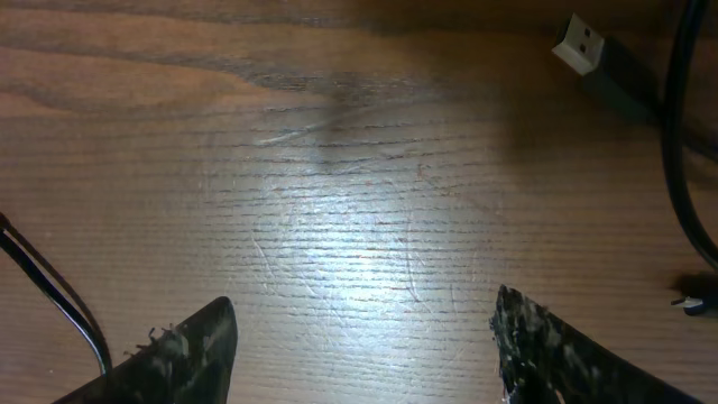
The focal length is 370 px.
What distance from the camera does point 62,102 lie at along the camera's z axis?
5.37 inches

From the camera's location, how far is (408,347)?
0.535 feet

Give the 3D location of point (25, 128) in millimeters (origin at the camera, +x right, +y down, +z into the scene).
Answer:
(-131, -29, 143)

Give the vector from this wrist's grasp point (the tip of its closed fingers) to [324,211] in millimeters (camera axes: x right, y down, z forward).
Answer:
(-12, -31, 46)

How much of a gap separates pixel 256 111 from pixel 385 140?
4.6 centimetres

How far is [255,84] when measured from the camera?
12.4cm

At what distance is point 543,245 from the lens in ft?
0.439

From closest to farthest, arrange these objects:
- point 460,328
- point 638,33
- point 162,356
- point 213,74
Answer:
point 162,356 < point 638,33 < point 213,74 < point 460,328

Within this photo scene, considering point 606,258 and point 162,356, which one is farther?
point 606,258

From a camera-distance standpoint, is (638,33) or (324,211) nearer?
(638,33)

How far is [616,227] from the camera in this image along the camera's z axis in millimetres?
127

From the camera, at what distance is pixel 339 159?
0.430 ft

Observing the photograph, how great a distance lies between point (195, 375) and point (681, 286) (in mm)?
164

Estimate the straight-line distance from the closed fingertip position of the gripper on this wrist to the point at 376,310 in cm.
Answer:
6.4

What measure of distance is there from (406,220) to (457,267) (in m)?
0.028

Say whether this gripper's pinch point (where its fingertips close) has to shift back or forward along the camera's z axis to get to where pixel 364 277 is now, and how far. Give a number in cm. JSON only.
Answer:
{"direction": "forward", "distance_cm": 5.6}

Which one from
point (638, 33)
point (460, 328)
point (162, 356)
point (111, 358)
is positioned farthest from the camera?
point (111, 358)

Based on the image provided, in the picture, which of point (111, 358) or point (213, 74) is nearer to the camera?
point (213, 74)

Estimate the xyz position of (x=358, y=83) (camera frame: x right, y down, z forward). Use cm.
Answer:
(0.1, -3.8, 11.9)

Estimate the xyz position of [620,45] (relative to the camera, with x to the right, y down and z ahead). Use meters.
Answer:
(0.076, -0.044, 0.103)

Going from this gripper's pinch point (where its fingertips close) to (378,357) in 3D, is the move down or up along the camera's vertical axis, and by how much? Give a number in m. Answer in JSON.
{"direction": "down", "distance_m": 0.038}

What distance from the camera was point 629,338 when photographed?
145 millimetres

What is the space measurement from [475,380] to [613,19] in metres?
0.150

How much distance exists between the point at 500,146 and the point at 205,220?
0.117 meters

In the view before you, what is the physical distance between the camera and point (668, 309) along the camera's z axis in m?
0.138

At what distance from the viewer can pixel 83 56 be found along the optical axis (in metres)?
0.128

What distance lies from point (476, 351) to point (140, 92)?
17.0cm
